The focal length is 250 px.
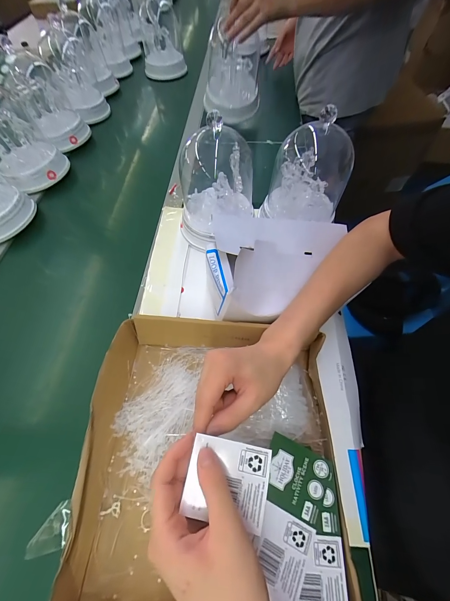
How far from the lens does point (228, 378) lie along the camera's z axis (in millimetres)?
250

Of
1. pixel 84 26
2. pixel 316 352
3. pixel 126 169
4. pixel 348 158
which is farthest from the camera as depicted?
pixel 126 169

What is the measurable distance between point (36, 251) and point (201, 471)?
2.216 ft

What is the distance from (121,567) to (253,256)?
1.273 feet

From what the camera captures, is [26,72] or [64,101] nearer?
[26,72]

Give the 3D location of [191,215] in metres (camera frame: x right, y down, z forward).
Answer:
(-0.065, -0.163, 0.487)

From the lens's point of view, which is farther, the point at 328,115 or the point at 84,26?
the point at 84,26

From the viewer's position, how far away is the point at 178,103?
0.904 metres

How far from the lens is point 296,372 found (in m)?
0.346

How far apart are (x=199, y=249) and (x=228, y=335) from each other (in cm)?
20.1

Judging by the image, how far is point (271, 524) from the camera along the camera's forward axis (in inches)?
10.00

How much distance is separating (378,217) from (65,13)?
971 mm

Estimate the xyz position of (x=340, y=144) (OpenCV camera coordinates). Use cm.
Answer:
(17.3, -23.3, 37.9)

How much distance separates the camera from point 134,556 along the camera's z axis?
0.274 metres

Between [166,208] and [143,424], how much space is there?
0.426 metres

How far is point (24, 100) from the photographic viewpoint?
2.003ft

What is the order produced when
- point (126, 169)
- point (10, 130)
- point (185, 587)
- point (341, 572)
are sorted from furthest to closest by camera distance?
point (126, 169)
point (10, 130)
point (341, 572)
point (185, 587)

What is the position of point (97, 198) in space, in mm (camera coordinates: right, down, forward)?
(-460, -366, 915)

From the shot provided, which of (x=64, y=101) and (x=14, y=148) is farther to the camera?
(x=64, y=101)

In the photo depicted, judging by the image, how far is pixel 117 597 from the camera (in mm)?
261

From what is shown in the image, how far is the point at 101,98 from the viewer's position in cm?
76.2

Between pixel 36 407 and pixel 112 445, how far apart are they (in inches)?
31.98

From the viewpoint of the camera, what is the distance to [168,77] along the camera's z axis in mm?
839
